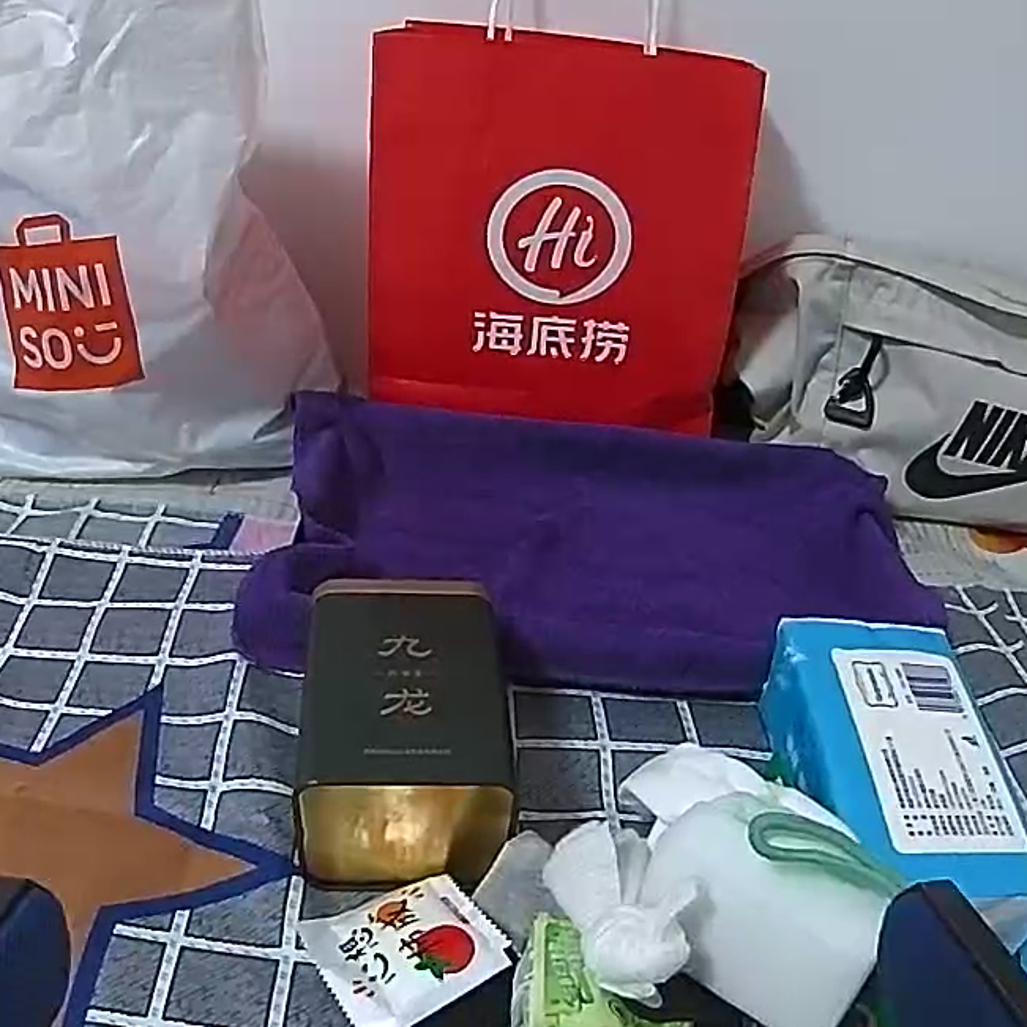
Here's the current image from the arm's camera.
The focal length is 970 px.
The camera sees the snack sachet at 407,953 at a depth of 327 mm.
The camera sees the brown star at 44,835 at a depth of 364 mm.
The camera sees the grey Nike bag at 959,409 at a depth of 574 mm.
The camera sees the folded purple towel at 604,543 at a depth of 558 mm.
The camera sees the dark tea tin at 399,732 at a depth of 347 mm.
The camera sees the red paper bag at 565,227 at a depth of 537 mm.
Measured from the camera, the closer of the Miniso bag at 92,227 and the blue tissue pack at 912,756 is the blue tissue pack.
